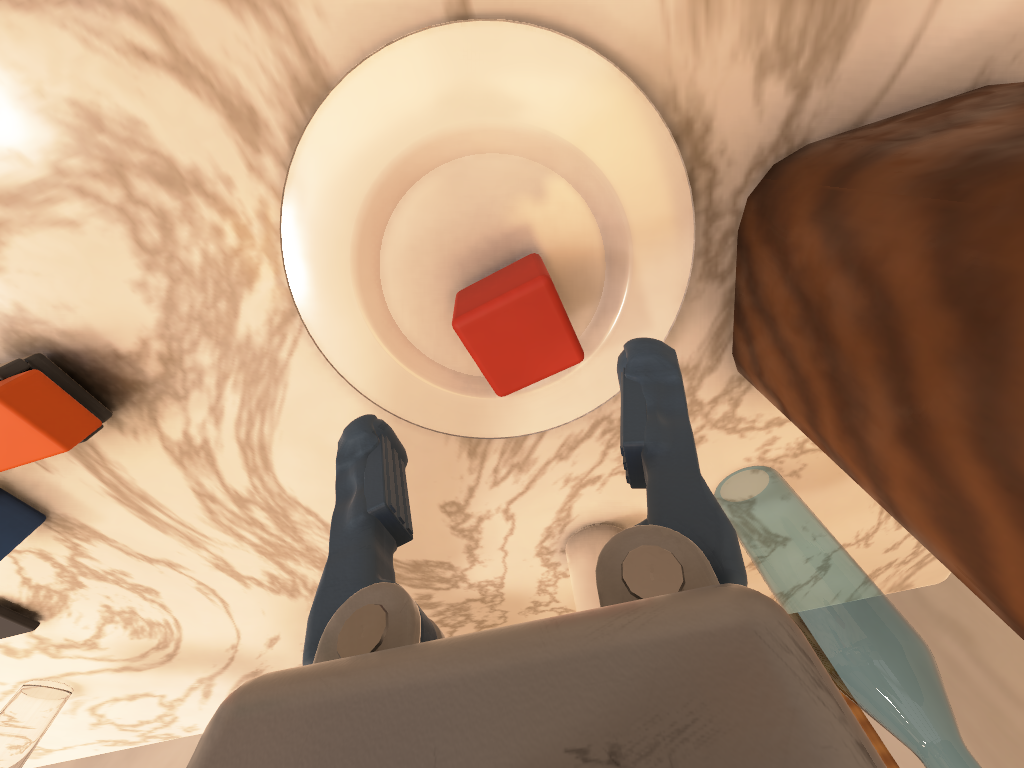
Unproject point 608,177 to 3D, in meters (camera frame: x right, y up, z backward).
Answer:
(0.056, 0.119, -0.218)

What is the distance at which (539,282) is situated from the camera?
0.639 feet

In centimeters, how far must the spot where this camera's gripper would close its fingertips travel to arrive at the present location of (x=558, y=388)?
18.0

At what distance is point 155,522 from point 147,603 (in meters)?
0.170

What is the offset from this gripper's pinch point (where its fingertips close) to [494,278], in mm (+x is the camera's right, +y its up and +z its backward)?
(-8, 70, -103)

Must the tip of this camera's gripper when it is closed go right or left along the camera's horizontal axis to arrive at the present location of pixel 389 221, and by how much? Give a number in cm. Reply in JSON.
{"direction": "left", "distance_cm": 7.3}

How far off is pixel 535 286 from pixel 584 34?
13.1 centimetres

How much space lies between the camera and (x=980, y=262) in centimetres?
13.0

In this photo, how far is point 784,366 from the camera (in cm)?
24.6

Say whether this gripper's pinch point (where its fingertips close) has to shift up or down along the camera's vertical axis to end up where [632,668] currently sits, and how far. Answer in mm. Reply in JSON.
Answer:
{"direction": "down", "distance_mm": 22}

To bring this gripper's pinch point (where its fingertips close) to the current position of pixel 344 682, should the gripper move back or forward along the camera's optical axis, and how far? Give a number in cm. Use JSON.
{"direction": "back", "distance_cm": 7.7}

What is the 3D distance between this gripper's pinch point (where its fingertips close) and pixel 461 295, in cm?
12.7

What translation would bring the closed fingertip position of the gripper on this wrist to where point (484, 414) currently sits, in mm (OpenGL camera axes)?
(-20, -18, -184)

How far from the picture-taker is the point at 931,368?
5.99 inches

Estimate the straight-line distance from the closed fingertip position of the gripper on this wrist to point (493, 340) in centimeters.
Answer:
9.3

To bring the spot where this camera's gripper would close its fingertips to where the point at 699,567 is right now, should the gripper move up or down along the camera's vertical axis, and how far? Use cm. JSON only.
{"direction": "down", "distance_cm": 2.2}

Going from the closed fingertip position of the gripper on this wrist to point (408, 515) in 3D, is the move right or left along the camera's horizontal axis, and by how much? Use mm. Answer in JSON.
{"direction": "left", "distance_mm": 26}

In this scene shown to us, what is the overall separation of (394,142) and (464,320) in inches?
3.99

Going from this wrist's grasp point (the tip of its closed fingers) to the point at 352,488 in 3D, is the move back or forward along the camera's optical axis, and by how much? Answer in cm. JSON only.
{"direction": "back", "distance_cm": 2.2}

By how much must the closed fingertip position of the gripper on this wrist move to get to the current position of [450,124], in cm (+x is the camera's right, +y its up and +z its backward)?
(-3.0, 14.3, -7.6)
